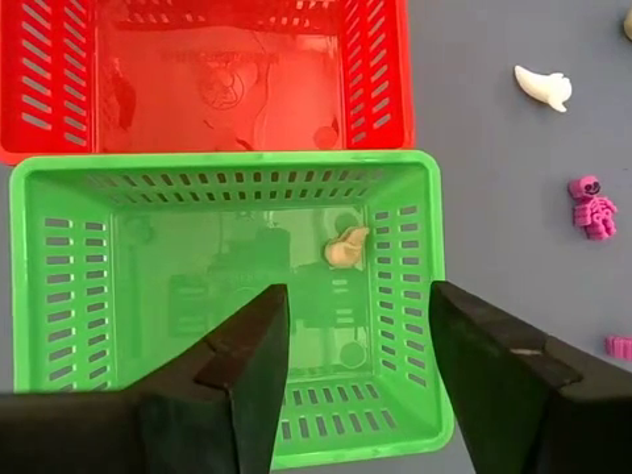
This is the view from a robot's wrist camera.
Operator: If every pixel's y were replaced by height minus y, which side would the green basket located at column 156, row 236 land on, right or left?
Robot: left
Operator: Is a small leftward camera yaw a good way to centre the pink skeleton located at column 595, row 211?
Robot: no
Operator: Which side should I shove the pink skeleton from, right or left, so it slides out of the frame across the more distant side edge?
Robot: right
